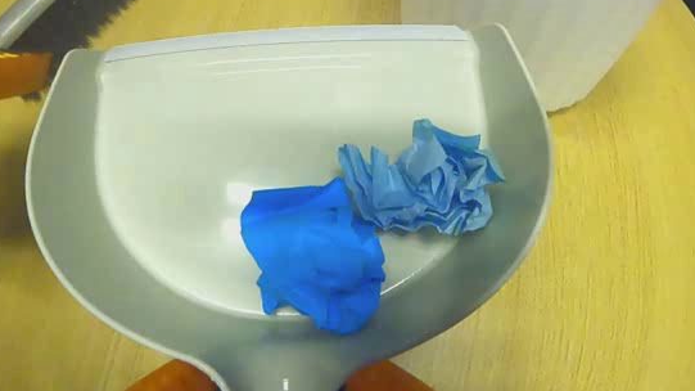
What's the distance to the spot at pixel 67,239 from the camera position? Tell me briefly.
The camera is separated from the spot at pixel 67,239 by 12.9 centimetres.
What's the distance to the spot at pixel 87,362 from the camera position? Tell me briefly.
The camera is separated from the spot at pixel 87,362 by 24.2 centimetres.
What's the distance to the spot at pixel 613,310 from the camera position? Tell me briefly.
The camera is separated from the spot at pixel 613,310 by 25.3 centimetres.
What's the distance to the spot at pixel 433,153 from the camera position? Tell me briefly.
The camera is separated from the spot at pixel 433,153 by 16.5 centimetres.
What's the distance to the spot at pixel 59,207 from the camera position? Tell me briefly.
The camera is separated from the spot at pixel 59,207 by 13.4 centimetres.
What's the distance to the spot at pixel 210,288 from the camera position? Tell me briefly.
The camera is separated from the spot at pixel 210,288 by 15.6 centimetres.
